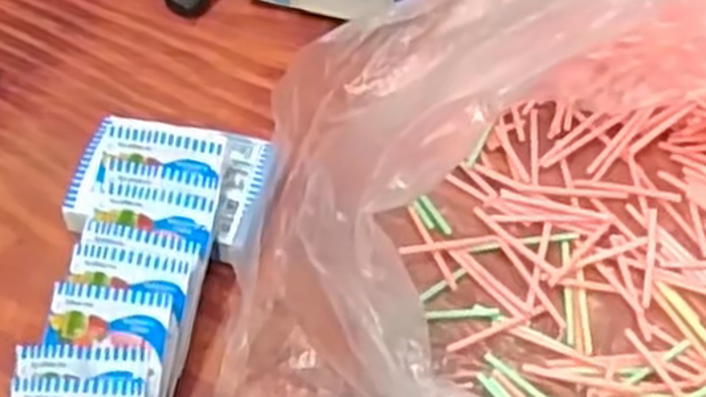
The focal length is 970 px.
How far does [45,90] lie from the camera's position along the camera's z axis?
0.605 meters

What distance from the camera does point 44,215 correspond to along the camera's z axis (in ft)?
1.809

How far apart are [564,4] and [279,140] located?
0.155 metres

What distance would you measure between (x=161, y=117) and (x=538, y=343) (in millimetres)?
265

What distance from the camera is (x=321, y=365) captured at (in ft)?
1.597

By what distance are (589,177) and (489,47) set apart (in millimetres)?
133

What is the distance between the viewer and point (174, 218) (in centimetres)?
50.0

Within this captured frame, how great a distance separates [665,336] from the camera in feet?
1.603

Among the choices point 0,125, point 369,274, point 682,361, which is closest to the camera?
point 369,274

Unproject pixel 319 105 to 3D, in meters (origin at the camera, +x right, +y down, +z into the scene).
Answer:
(-0.018, -0.048, 0.504)

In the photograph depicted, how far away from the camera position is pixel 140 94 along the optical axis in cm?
60.5

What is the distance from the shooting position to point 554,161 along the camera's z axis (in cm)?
55.8

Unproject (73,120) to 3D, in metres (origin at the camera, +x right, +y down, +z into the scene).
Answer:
(-0.172, -0.048, 0.596)

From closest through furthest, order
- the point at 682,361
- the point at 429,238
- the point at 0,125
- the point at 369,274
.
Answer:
the point at 369,274 < the point at 682,361 < the point at 429,238 < the point at 0,125

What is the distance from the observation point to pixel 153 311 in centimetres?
46.9

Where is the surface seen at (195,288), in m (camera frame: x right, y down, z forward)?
(-0.079, 0.045, 0.485)

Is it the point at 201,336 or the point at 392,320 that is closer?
the point at 392,320

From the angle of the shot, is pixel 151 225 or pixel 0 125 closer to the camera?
pixel 151 225

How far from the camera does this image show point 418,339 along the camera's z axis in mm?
431

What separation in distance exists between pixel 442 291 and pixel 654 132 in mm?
160

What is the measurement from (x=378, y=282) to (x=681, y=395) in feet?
0.519

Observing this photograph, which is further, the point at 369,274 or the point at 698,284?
the point at 698,284

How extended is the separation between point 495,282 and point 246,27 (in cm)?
24.9
